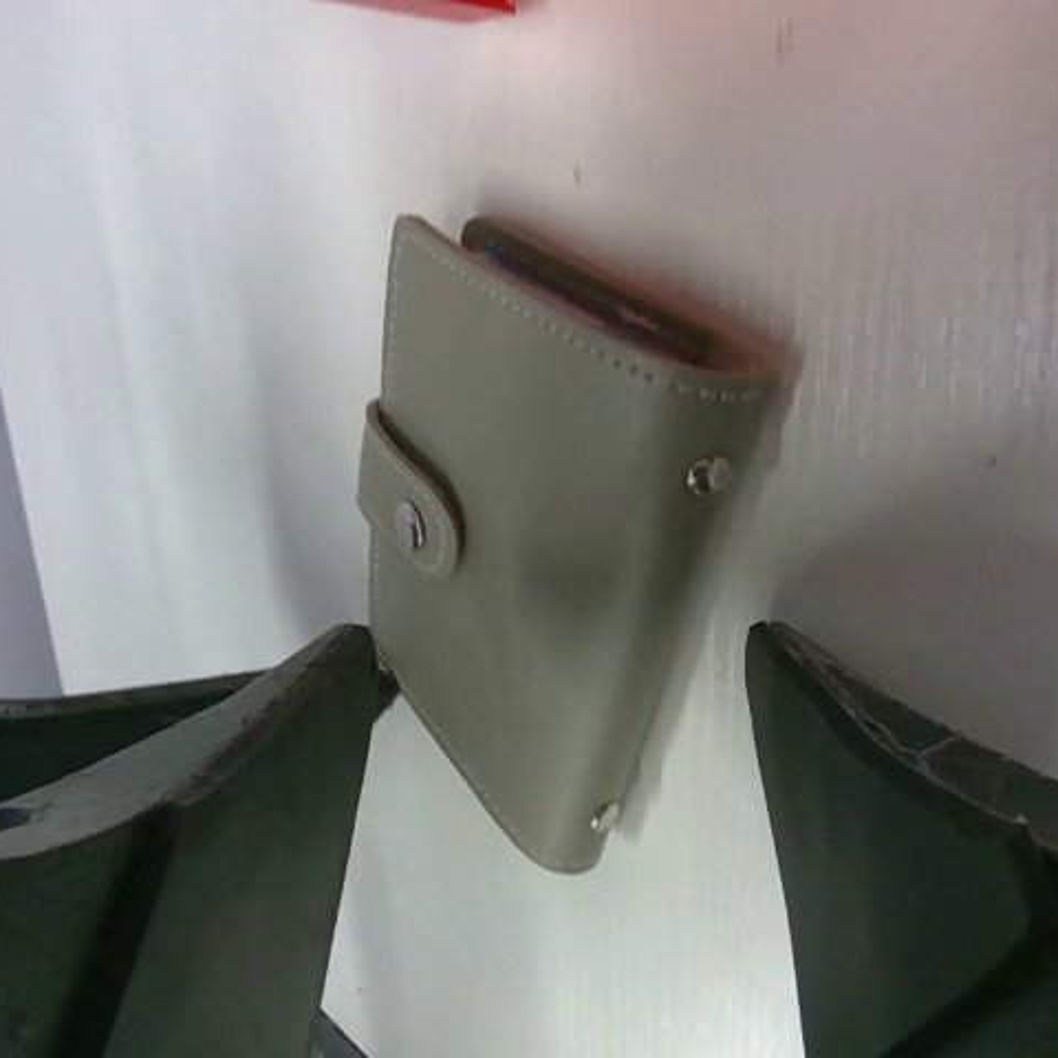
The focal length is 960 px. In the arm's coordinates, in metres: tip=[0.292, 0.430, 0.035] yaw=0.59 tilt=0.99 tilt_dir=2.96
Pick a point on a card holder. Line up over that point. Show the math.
Card holder: pixel (563, 417)
Spot straight below the gripper: (601, 624)
Offset right in the image ≈ -0.005 m
Offset up in the image ≈ 0.034 m
Image right, in the arm's axes = (cos(yaw), sin(yaw)) = (cos(0.59), sin(0.59)) = (0.831, 0.556)
Image up, in the arm's axes = (-sin(yaw), cos(yaw)) = (-0.556, 0.831)
Move = offset right × image right + offset up × image up = -0.005 × (0.831, 0.556) + 0.034 × (-0.556, 0.831) = (-0.023, 0.025) m
Goal = tip + move = (0.292, 0.430) + (-0.023, 0.025) = (0.269, 0.455) m
Distance to move = √((-0.023)² + 0.025²) = 0.034 m
Already lined up (within 0.02 m)? 0.034 ≥ 0.02, so no
